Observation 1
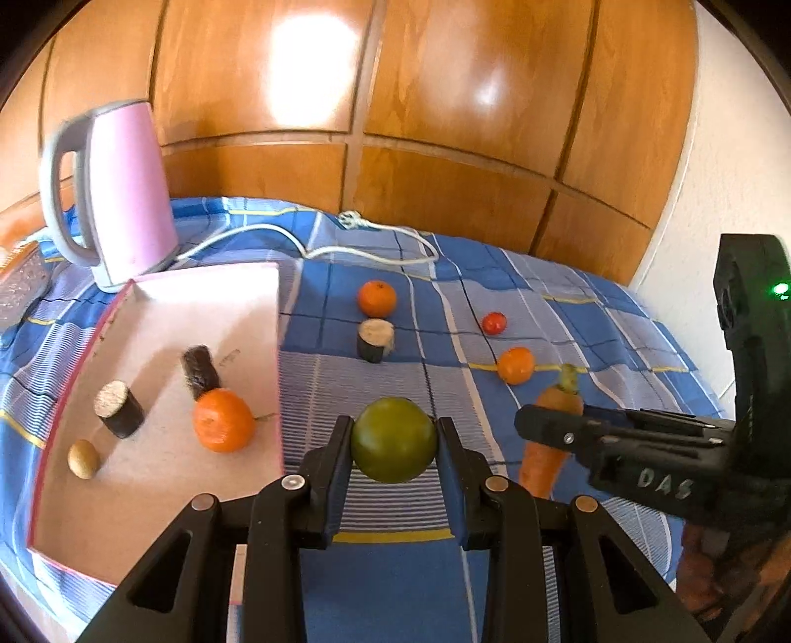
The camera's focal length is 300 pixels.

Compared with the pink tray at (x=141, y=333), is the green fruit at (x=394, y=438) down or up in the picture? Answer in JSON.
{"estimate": "down"}
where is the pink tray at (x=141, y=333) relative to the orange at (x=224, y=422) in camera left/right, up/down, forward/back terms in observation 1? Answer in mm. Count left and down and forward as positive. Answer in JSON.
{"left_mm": 149, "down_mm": -56, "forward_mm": 70}
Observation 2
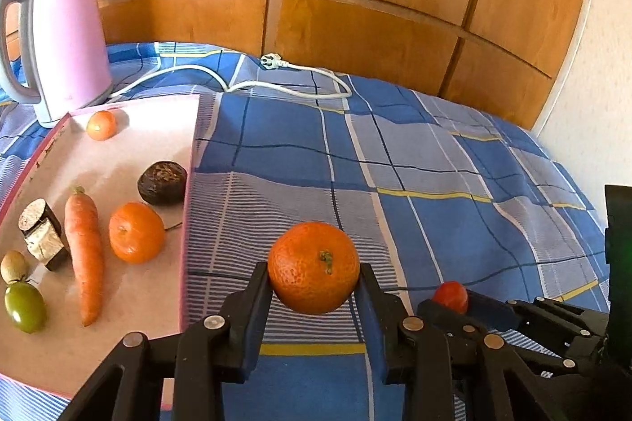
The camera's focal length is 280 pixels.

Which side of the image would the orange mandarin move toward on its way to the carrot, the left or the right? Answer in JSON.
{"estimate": "left"}
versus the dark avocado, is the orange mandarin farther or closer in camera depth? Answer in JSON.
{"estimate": "closer"}
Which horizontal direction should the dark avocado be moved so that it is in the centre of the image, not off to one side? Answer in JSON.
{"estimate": "right"}
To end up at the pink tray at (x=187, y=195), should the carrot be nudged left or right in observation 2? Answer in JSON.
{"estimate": "right"}
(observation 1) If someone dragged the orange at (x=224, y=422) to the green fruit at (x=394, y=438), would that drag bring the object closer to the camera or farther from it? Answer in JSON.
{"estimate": "closer"}
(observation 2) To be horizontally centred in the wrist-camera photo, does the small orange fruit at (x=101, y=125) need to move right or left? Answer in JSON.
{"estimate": "right"}
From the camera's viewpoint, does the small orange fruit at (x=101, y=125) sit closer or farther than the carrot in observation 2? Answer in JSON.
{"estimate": "farther"}
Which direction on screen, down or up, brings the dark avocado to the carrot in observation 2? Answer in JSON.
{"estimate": "down"}
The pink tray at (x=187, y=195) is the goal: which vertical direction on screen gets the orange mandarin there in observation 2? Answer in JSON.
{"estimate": "up"}
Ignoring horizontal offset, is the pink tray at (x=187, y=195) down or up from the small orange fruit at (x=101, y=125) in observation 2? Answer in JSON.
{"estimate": "down"}
